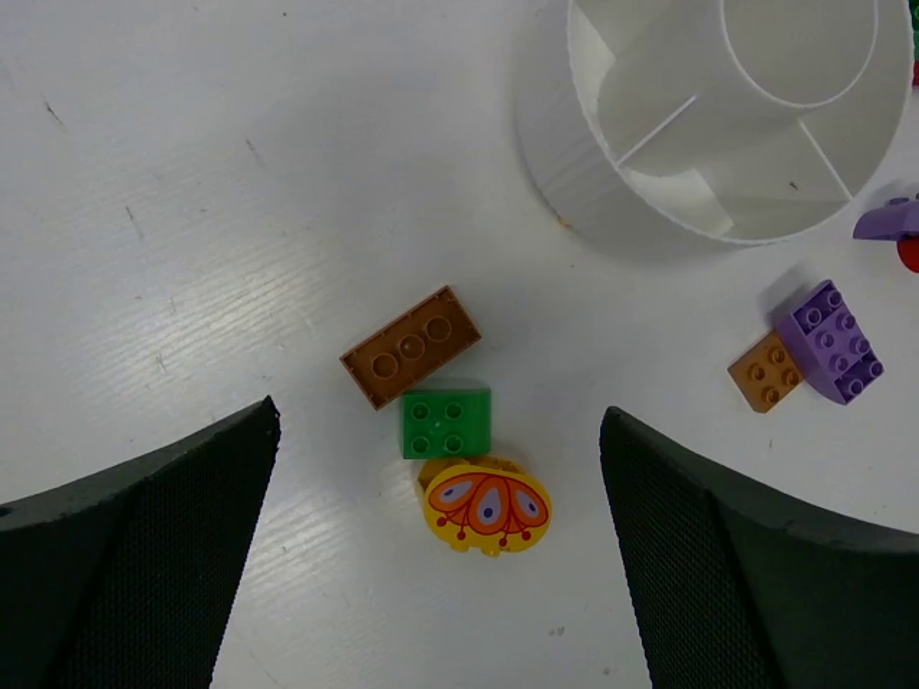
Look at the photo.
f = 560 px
Which side of the purple brick located at <827, 345> needs a block so the green brick located at <445, 422> can't slide sideways into it, left or right, from the camera's view?
1: left
2: right
1: left
If the green brick located at <445, 422> were exchanged with the purple brick located at <827, 345>, would the green brick located at <445, 422> have to travel rightward in the camera's view?
1: yes
2: no
1: yes
